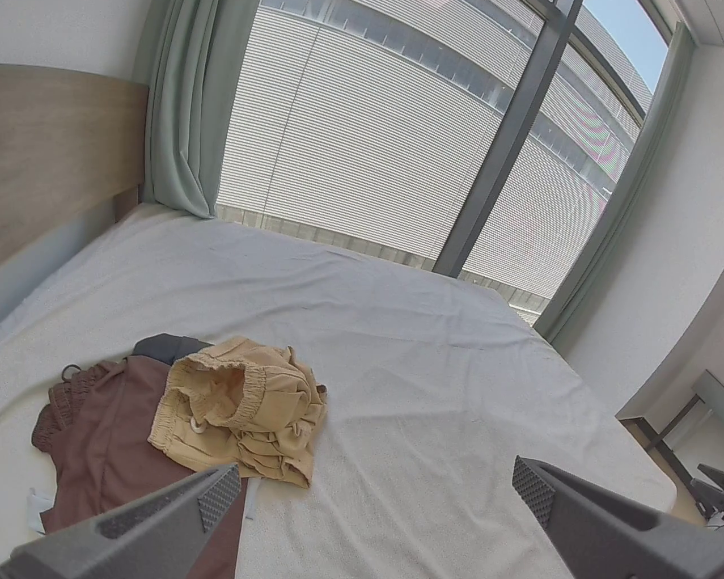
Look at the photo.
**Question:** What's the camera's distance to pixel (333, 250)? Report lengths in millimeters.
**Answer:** Approximately 1340 millimeters.

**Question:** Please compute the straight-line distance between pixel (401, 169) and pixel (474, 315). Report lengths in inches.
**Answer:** About 31.5 inches.

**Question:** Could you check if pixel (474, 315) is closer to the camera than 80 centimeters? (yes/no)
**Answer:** No.

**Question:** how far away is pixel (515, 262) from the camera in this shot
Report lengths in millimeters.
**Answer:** Maybe 1768 millimeters.

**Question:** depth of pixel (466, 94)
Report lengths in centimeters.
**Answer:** Somewhere near 131.2 centimeters.

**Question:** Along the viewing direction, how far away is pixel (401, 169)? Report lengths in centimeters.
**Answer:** About 143.4 centimeters.

